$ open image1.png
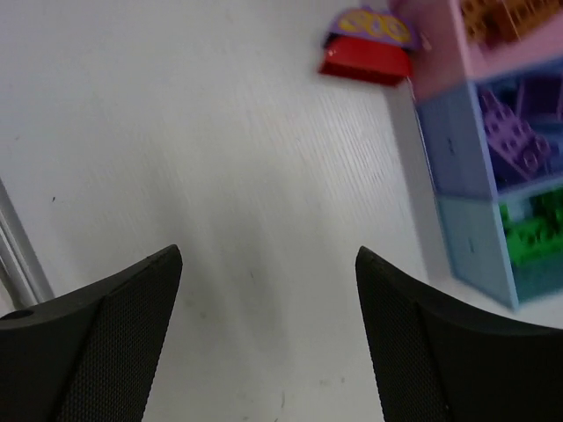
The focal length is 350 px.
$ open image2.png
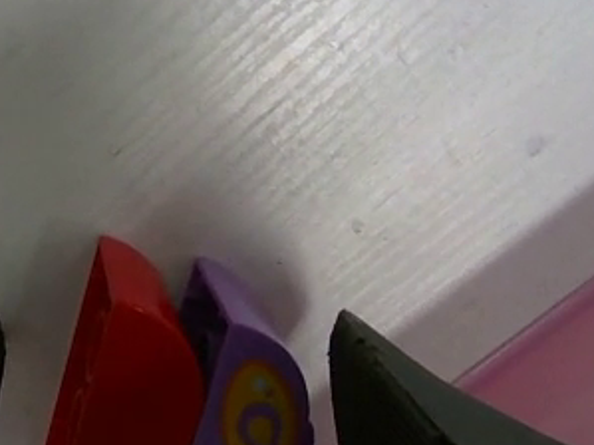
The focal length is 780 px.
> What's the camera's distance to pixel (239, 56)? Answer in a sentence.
It's about 5.7 in away.
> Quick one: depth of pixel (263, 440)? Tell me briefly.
Somewhere near 5.3 in.
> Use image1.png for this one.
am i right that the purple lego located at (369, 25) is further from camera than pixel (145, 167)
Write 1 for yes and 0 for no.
0
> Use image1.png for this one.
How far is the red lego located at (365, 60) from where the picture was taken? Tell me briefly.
9.4 in from the camera.
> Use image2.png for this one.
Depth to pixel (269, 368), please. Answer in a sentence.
It's about 5.1 in away.
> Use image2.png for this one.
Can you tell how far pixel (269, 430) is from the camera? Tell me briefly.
Approximately 5.3 in.
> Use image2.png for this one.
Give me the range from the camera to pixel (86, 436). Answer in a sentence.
It's 4.9 in away.
